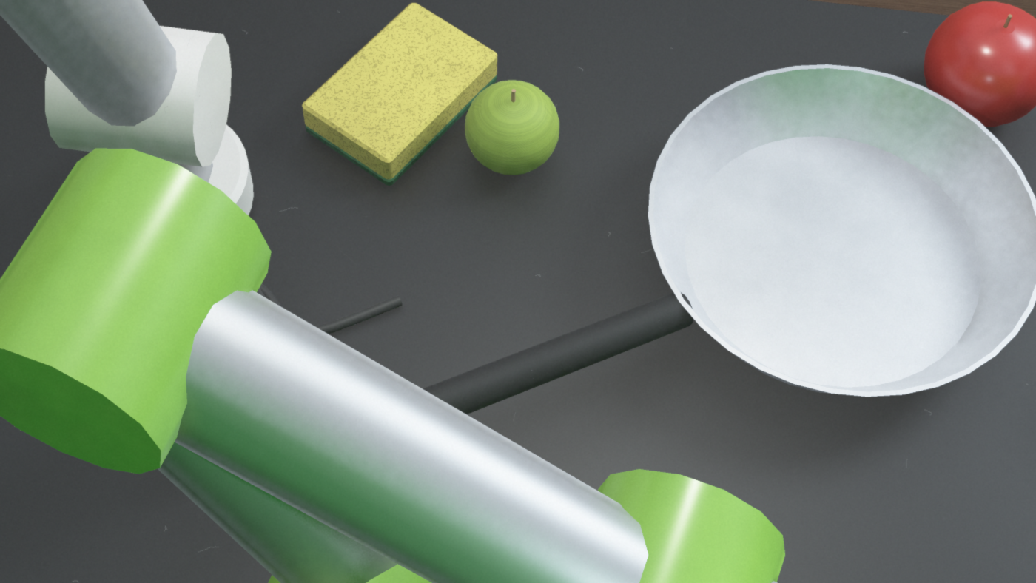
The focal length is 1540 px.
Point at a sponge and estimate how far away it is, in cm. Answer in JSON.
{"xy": [399, 93], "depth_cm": 99.5}
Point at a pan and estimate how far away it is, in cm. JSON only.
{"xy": [820, 241], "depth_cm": 97.3}
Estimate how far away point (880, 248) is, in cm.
97.2
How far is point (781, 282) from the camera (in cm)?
95.7
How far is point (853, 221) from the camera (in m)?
0.982
